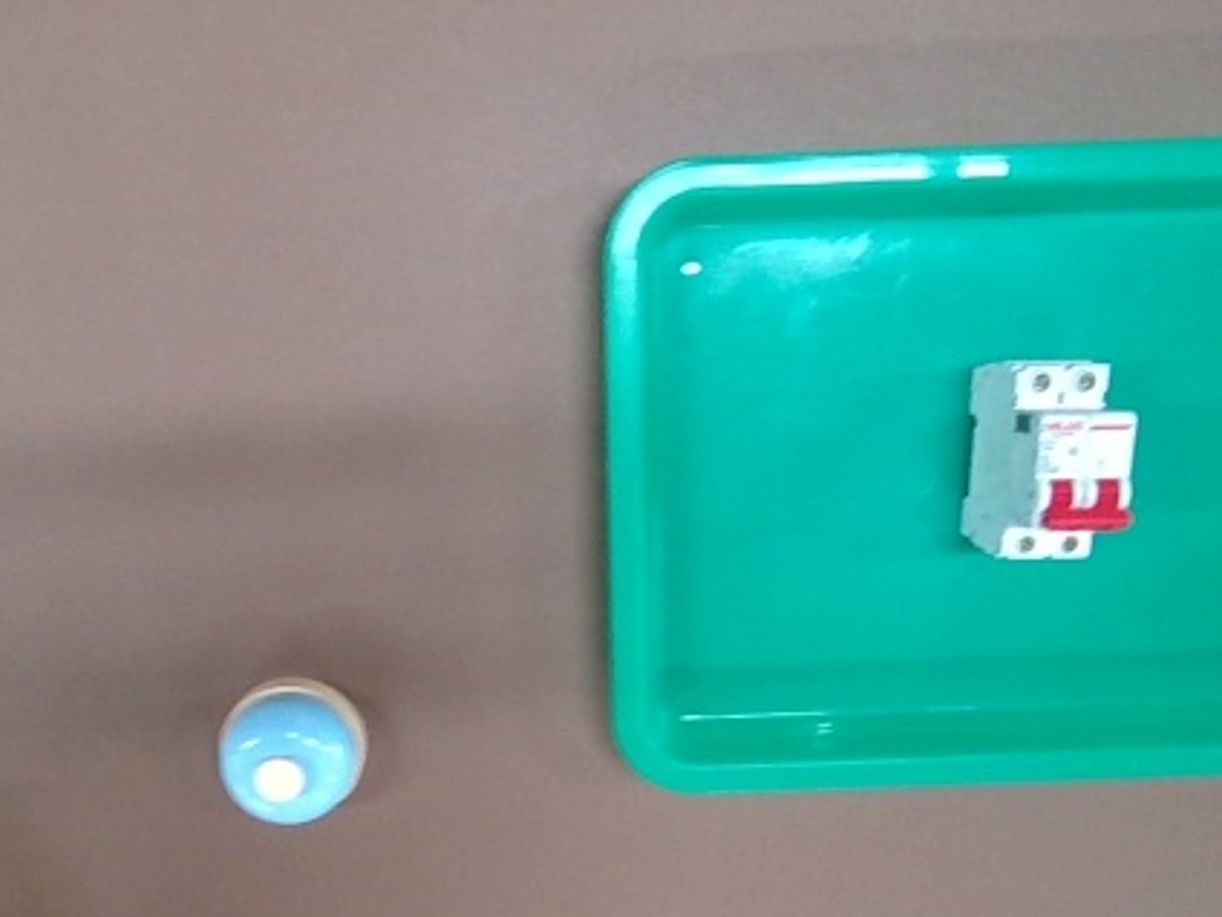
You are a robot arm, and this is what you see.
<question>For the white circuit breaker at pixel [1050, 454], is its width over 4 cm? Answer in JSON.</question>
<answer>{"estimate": true}</answer>
